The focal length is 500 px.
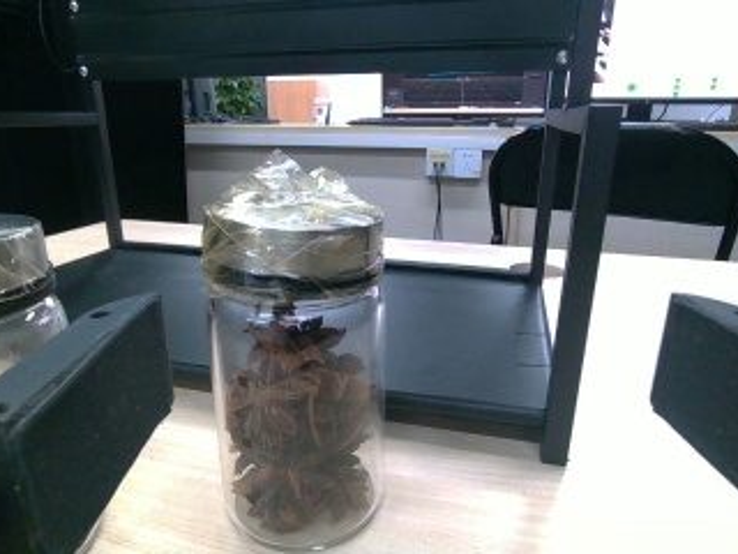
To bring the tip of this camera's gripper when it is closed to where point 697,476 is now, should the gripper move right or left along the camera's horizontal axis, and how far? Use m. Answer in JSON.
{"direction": "right", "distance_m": 0.143}

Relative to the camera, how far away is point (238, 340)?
0.170 m

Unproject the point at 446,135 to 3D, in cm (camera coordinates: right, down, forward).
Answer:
(28.7, -52.7, 186.7)

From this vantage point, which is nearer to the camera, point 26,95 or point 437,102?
point 26,95

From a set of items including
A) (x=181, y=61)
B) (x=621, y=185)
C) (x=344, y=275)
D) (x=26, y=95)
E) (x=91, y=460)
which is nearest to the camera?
(x=91, y=460)

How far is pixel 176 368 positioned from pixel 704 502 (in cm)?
27.8

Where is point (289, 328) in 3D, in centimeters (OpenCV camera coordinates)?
(-2.6, 1.7, 16.4)

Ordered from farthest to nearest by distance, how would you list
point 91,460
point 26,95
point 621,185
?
1. point 26,95
2. point 621,185
3. point 91,460

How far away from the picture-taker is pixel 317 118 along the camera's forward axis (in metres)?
2.124

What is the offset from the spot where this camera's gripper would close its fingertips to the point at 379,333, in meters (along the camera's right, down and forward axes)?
(-0.004, 0.014, 0.074)

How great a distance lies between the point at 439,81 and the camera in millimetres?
2248

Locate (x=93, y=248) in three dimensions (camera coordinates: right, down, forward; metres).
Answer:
(-0.348, -0.036, 0.629)

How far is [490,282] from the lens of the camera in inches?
17.77

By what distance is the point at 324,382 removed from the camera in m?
0.172

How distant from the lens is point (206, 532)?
0.200m

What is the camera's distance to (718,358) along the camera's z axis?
0.267 ft

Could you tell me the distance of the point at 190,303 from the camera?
418 millimetres

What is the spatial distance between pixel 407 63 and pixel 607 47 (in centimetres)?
192.6

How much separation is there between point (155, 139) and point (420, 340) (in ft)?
5.029

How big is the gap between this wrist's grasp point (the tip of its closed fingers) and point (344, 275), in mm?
53

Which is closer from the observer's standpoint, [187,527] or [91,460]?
[91,460]

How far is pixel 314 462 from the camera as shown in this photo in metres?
0.178

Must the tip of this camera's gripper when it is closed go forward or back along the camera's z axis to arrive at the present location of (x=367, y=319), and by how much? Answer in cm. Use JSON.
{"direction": "forward", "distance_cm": 6.5}

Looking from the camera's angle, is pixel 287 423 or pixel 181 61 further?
pixel 181 61

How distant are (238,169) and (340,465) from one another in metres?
2.091

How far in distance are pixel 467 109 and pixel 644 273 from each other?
1.822 metres

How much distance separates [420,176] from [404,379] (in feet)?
5.612
